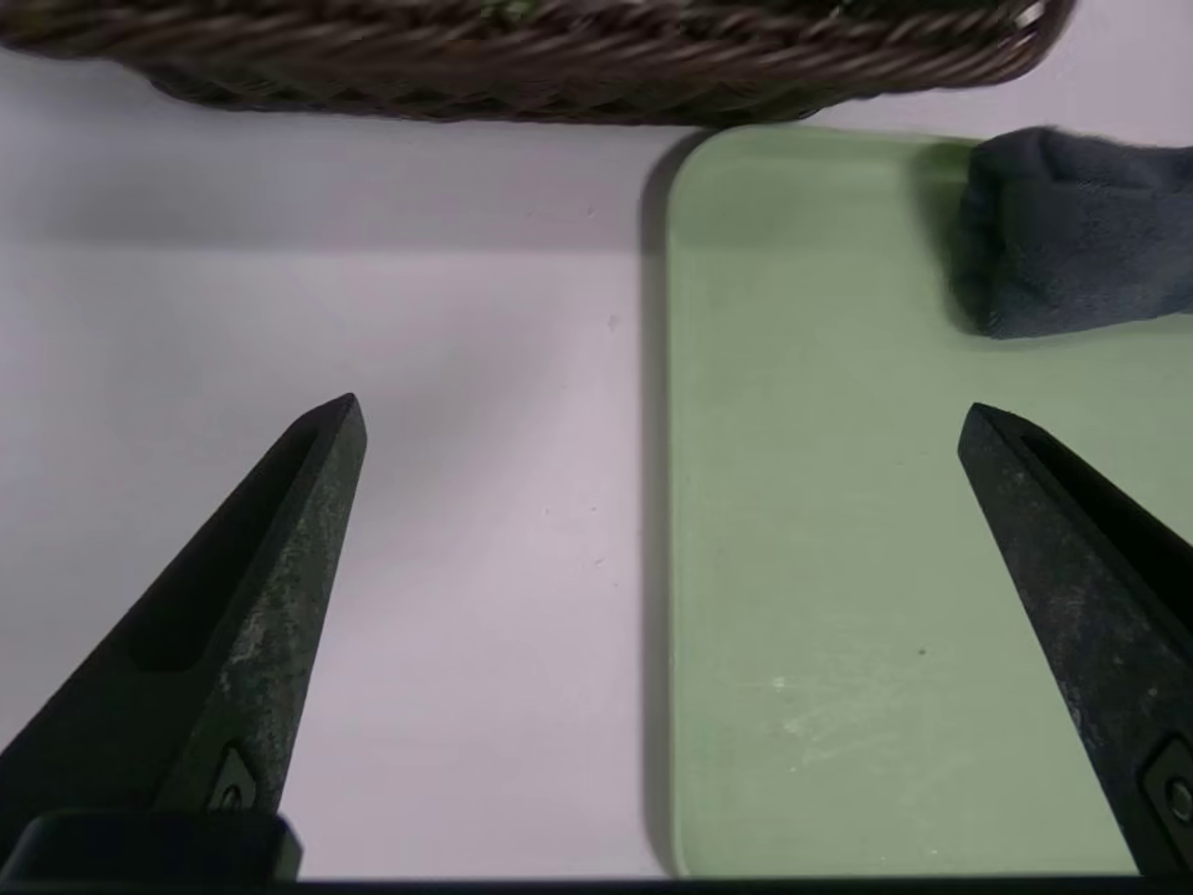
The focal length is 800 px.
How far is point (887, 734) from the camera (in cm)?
26.8
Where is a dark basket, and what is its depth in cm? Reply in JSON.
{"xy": [713, 64], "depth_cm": 19.2}
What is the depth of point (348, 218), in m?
0.278
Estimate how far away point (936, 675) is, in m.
0.272
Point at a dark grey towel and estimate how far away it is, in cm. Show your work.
Location: (1116, 234)
Edges: (1160, 148), (1160, 316)
Apparent span = 316 - 148 = 168 px
Physical span ≈ 5.6 cm
Distance from the camera = focal length * physical span / apparent span = 800 * 5.6 / 168 = 26.7 cm
